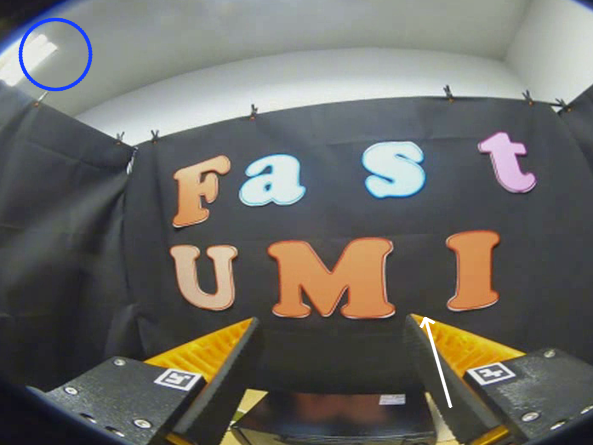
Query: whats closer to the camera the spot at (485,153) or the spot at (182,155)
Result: The spot at (485,153).
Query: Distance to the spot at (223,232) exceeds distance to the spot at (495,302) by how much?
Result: 33.4 cm.
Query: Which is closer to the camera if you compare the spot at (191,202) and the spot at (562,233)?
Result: The spot at (562,233).
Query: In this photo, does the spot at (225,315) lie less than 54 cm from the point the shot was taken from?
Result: No.
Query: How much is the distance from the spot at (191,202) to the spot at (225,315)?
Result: 54.1 cm.
